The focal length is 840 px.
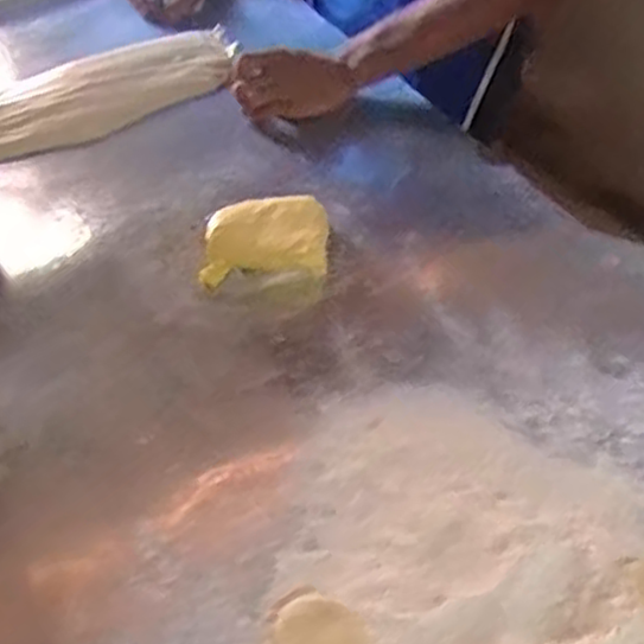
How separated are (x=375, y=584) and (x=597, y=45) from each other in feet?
5.067

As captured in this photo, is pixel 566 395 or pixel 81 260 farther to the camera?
pixel 81 260

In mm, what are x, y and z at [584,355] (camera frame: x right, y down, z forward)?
(205, 26, 698)

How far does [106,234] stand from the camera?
2.507ft

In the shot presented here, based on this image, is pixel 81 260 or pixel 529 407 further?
pixel 81 260

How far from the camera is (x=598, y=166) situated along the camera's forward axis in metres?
1.999

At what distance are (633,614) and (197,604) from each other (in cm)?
26.1

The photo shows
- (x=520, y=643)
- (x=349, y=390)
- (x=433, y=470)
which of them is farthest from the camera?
(x=349, y=390)

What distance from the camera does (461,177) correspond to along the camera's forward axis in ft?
2.790

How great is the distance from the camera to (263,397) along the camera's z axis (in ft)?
2.181

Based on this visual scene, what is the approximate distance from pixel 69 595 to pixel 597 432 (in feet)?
1.291

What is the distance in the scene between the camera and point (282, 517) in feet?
1.933

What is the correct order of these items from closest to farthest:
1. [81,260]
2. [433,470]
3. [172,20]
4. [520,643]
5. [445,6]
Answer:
[520,643], [433,470], [81,260], [445,6], [172,20]

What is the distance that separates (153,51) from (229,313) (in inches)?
15.75

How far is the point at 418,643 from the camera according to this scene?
524 mm

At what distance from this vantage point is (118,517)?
1.907 feet

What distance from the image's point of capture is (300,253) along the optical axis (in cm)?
73.2

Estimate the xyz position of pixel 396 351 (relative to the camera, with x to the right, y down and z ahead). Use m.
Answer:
(0.059, 0.024, 0.695)

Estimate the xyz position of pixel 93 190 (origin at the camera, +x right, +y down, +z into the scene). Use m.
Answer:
(-0.222, -0.128, 0.794)

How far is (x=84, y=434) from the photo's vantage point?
625 mm

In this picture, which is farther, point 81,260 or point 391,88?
point 391,88

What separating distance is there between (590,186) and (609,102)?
0.219 m

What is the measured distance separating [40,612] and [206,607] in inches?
4.21
